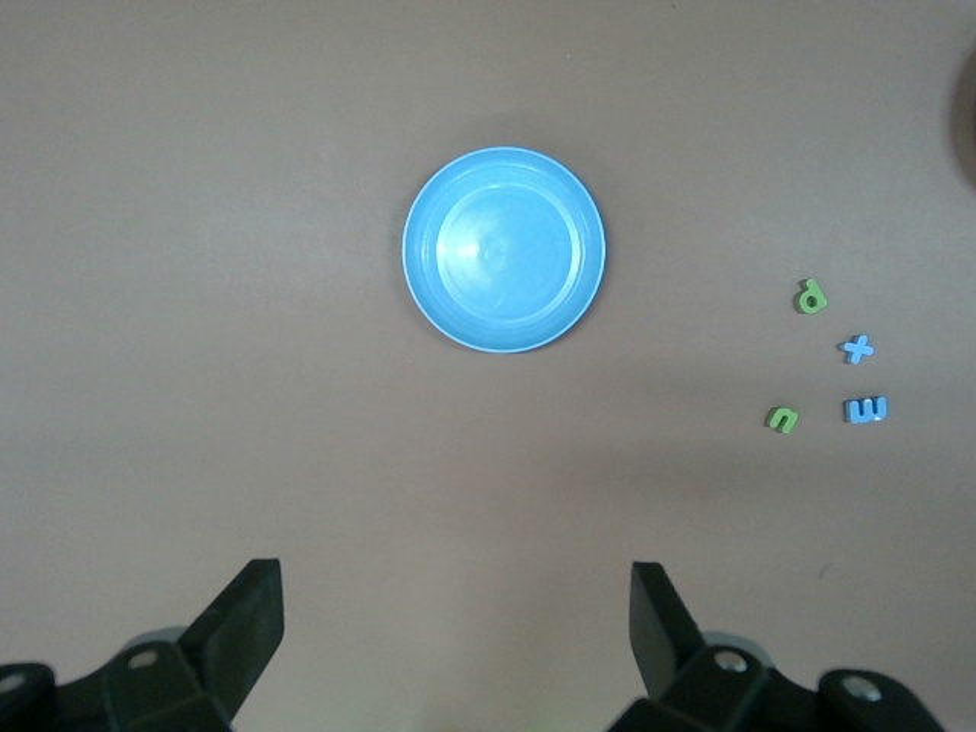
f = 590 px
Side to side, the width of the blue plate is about 198 millimetres.
